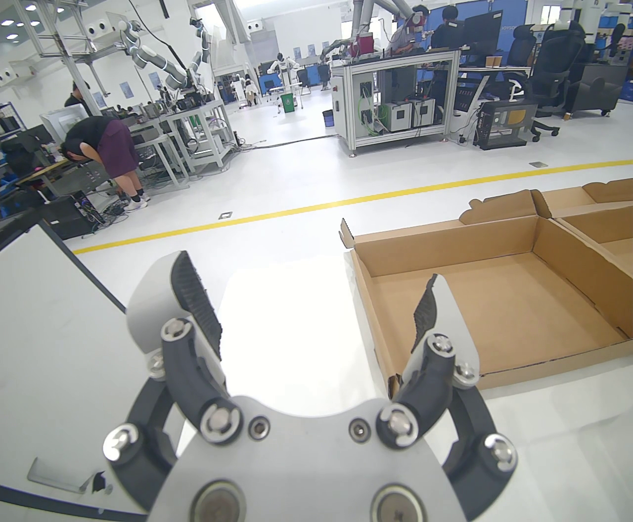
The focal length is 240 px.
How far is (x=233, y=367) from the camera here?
0.328 metres

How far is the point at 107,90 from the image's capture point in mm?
3763

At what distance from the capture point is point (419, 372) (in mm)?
74

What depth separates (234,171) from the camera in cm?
326.2

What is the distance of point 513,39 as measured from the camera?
9.744ft

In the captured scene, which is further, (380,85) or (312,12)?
(312,12)

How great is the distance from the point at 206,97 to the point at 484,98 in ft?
12.204

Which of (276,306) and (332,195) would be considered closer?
(276,306)

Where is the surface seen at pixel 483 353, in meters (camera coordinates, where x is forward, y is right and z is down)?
(0.279, 0.214, 0.109)

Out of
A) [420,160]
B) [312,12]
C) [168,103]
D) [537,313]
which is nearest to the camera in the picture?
[537,313]

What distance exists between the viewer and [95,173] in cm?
305.1

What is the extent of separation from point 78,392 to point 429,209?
2.041 meters

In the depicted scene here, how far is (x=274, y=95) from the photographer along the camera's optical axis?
613.3 centimetres

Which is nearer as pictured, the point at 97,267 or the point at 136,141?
the point at 97,267

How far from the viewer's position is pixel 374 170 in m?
2.476

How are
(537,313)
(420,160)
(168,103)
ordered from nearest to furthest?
(537,313)
(420,160)
(168,103)

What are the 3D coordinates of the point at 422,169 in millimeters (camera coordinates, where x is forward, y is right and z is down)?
(2301, 1130, -939)

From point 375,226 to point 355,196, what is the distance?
1.678ft

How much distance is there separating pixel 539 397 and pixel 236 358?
369 millimetres

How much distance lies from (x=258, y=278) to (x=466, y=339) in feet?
1.351

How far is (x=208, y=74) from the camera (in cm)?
375.4

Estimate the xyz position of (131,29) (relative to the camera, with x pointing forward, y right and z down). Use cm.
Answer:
(238.9, -201.4, -266.3)

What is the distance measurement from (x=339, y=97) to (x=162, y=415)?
3.417m
